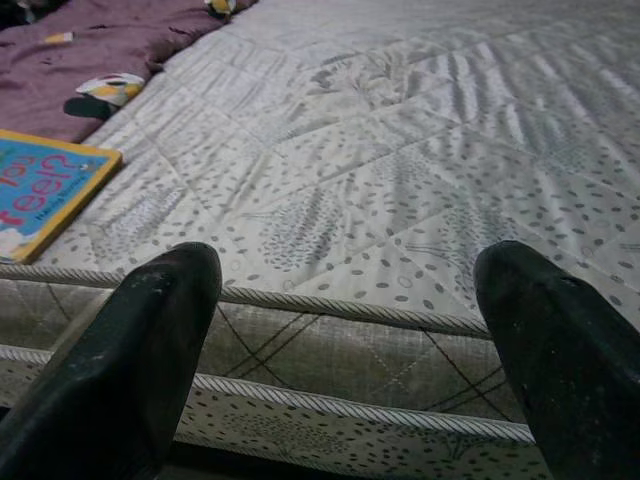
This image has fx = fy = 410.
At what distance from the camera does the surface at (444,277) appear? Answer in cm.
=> 29.0 cm
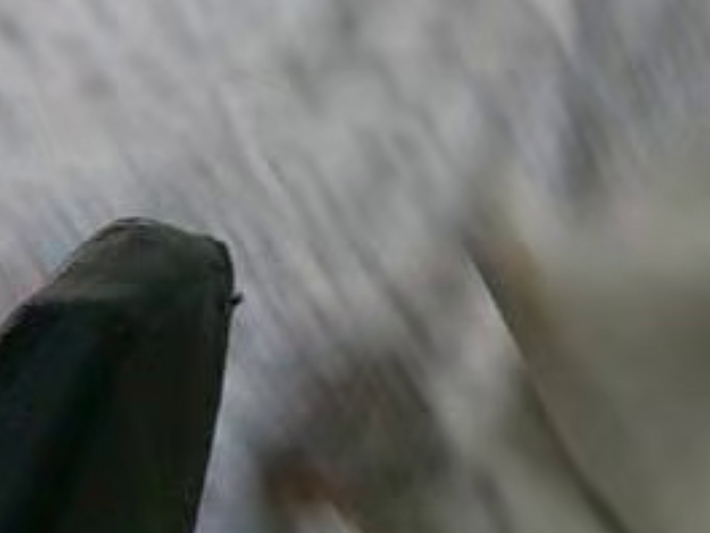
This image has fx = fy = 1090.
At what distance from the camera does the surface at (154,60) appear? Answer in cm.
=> 26.1 cm
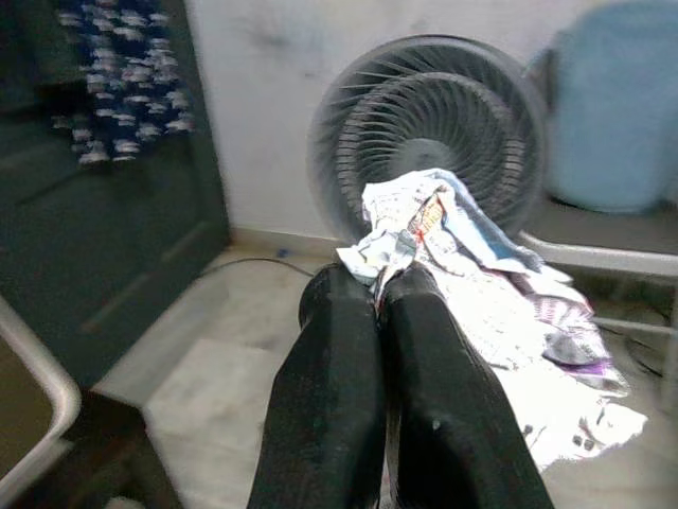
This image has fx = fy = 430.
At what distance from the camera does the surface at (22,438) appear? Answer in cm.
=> 36.6 cm
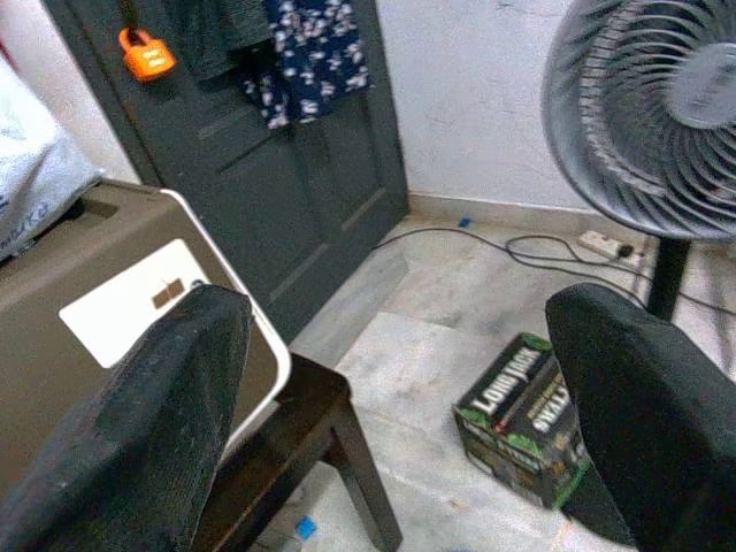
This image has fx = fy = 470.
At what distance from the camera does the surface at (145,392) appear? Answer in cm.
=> 6.1 cm
